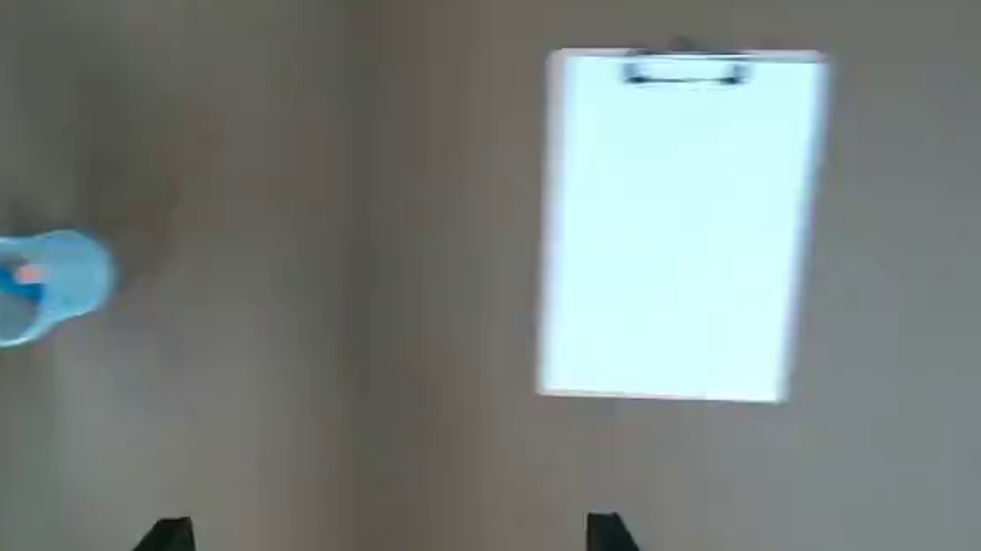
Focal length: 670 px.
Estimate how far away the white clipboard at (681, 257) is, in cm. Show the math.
True size ≈ 30.0 cm
Edges: (677, 396), (689, 53)
Size in the image = √((689 − 677)² + (396 − 53)²) = 343 px
Depth = focal length × true size / size in the image = 670 × 30.0 / 343 = 58.6 cm
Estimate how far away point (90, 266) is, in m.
0.571
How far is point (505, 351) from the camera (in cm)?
61.1
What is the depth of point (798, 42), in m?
0.542
